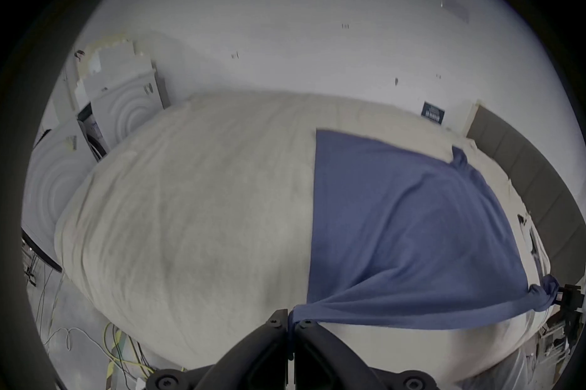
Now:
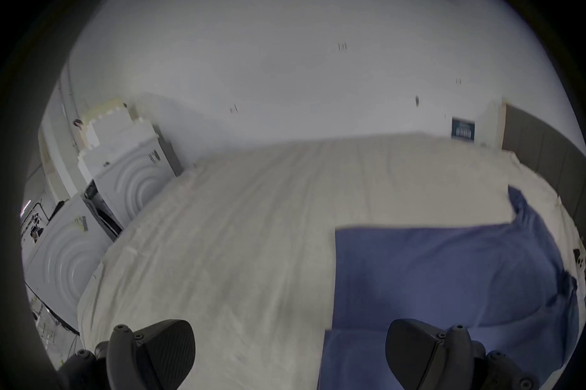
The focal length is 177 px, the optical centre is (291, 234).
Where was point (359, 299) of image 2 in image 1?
[331, 157]
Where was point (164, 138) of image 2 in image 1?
[159, 75]
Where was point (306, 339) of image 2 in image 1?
[299, 169]
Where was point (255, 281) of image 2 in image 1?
[260, 146]
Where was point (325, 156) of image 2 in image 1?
[310, 100]
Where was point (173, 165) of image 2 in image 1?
[163, 100]
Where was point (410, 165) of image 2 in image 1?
[375, 117]
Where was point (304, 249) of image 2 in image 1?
[295, 135]
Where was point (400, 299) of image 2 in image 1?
[358, 161]
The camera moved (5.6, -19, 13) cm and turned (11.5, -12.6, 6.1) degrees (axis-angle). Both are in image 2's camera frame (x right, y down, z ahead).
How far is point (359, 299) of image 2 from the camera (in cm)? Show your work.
Same point in image 1: (331, 157)
Lens distortion: too large to triangulate
Depth by eye ≈ 21.1 cm
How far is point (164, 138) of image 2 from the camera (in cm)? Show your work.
Same point in image 1: (159, 75)
Lens distortion: too large to triangulate
Depth by eye ≈ 100.8 cm
